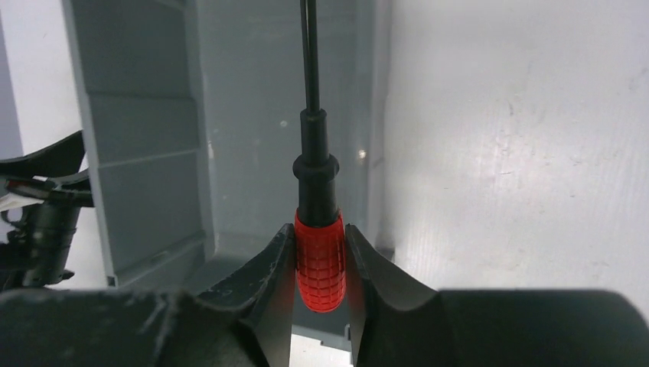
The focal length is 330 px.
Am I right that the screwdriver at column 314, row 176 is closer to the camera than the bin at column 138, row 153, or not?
Yes
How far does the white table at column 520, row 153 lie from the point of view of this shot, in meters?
0.351 meters
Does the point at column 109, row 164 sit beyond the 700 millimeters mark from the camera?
No
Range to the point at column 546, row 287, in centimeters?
37.0 centimeters
